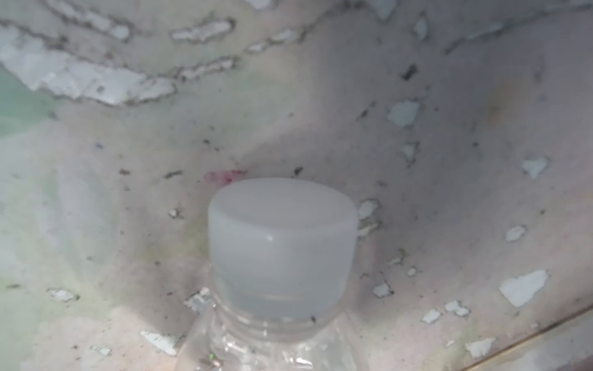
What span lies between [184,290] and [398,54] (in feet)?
0.274

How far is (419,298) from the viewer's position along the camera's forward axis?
10.8 centimetres

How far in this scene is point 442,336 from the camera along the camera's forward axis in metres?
0.122

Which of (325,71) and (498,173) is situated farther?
(498,173)

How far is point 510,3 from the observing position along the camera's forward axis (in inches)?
2.84

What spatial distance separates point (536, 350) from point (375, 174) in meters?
0.134

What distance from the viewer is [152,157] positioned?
0.066 metres

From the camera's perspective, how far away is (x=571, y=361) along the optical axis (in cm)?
15.1

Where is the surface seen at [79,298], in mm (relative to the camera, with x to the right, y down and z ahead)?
(-67, 32, 76)

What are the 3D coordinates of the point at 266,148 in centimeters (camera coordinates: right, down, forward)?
(-0.8, -0.8, 7.2)

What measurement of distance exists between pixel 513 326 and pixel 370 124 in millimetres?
120

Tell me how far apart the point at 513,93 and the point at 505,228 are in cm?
4.3

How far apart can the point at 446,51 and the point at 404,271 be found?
2.47 inches

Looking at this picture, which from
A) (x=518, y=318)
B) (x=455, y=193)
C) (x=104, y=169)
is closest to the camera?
(x=104, y=169)

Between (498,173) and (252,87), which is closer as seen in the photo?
(252,87)

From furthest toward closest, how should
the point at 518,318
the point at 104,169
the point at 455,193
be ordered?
the point at 518,318, the point at 455,193, the point at 104,169

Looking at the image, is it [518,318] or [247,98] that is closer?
[247,98]

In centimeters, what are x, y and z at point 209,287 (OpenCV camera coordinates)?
(-2.9, 3.1, 8.4)

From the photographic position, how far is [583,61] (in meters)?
0.082

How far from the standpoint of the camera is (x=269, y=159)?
0.240 ft

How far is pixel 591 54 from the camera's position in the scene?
0.082m

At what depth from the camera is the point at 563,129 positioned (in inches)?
3.51

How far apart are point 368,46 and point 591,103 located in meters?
0.066
